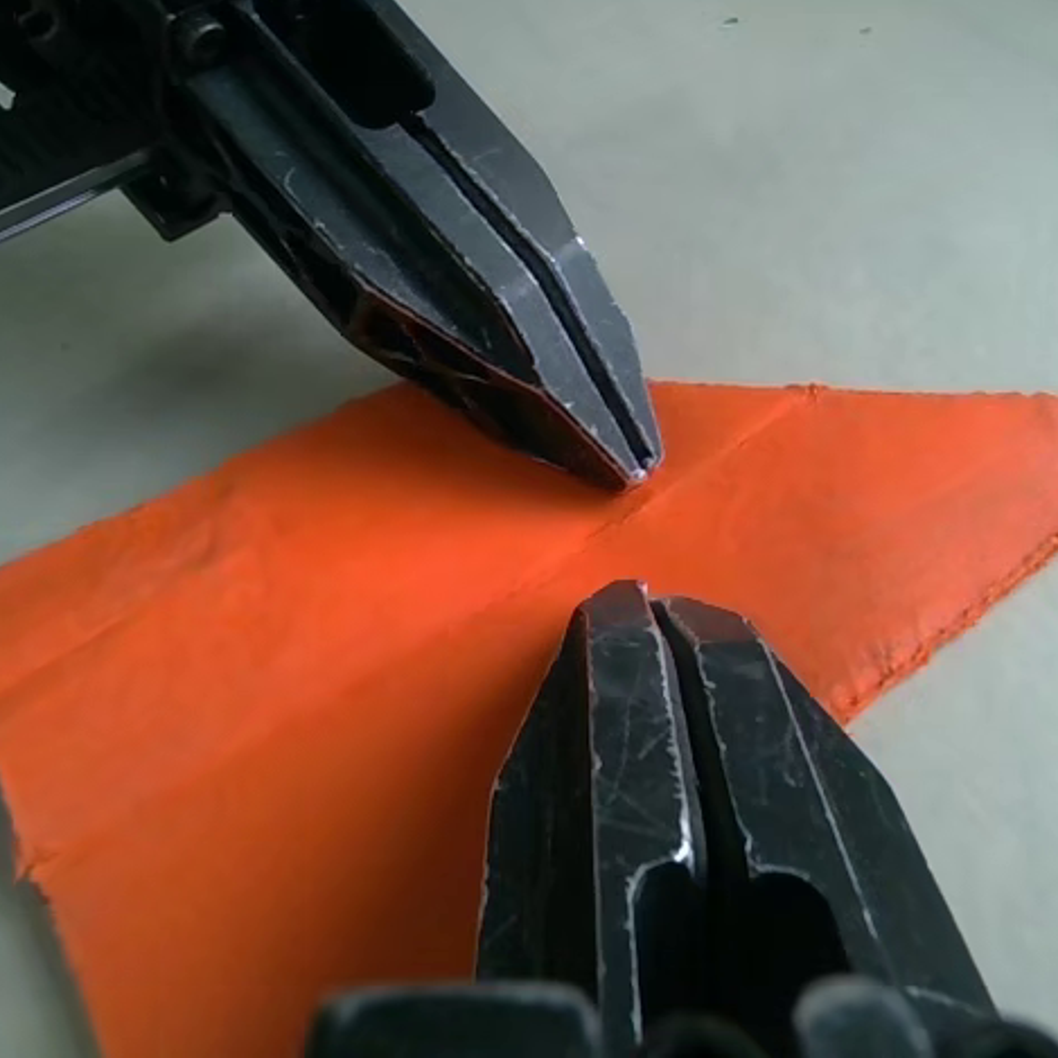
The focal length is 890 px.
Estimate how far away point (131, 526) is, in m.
0.12
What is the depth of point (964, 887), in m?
0.09
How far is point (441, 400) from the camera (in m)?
0.12
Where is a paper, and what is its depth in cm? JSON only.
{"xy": [249, 695], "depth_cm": 10.1}
